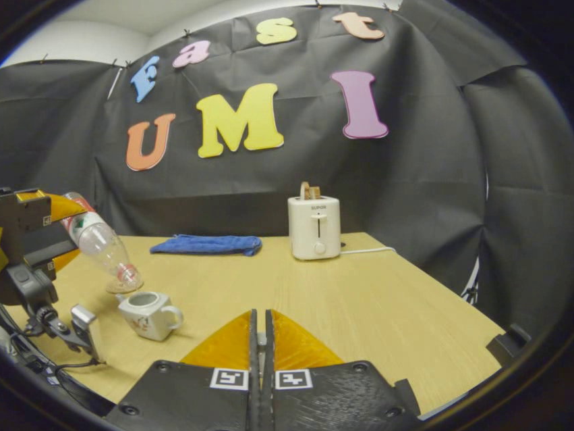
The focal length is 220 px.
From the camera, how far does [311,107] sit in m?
0.665

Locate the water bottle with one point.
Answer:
(101, 247)

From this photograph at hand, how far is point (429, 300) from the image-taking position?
0.261 meters

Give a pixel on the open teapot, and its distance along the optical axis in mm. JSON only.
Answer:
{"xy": [150, 314], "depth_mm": 182}

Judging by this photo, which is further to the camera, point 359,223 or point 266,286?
point 359,223

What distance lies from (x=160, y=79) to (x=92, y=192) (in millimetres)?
827

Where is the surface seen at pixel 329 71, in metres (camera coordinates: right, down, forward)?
(0.179, -0.612, 0.624)

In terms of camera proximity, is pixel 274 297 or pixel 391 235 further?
pixel 391 235

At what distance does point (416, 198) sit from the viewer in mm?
623

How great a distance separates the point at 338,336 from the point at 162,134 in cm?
105.3

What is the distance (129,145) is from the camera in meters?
0.833

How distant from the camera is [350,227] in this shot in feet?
2.436

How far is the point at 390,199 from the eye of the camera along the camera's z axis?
66.5 cm

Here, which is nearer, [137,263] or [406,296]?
[406,296]

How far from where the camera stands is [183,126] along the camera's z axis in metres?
0.788

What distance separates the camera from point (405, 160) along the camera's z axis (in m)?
0.614

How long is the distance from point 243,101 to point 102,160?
88.1 centimetres

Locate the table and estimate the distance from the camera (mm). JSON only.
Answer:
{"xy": [370, 305], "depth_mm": 287}

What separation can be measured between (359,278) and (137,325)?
0.388 meters

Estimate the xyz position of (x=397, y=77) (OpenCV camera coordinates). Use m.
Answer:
(0.426, -0.567, 0.548)
